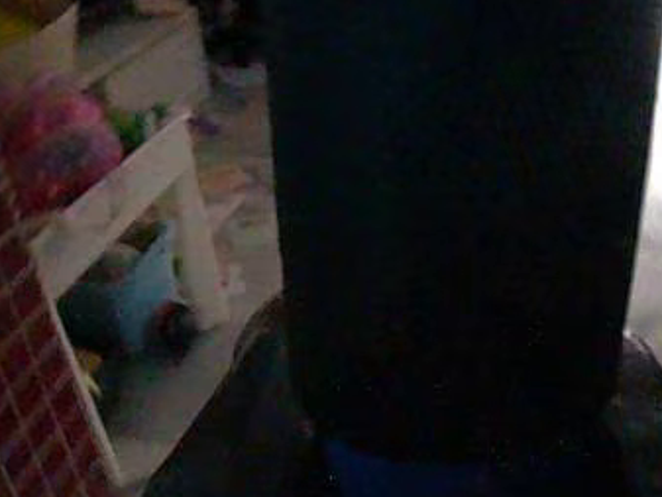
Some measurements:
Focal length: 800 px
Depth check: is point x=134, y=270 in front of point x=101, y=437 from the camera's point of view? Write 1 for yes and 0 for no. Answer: 0
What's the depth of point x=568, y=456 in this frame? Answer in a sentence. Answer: From the look of it, point x=568, y=456 is 2.4 in from the camera.
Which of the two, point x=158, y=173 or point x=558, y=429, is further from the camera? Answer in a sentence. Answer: Comparing point x=558, y=429 and point x=158, y=173, the more distant object is point x=158, y=173.
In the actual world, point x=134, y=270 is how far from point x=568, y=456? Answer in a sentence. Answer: In the real scene, point x=134, y=270 and point x=568, y=456 are separated by 51.5 in, point to point.
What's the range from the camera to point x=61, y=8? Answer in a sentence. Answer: The z-distance from the camera to point x=61, y=8 is 47.6 in.
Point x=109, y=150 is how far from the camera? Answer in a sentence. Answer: Measured from the camera, point x=109, y=150 is 42.7 in away.
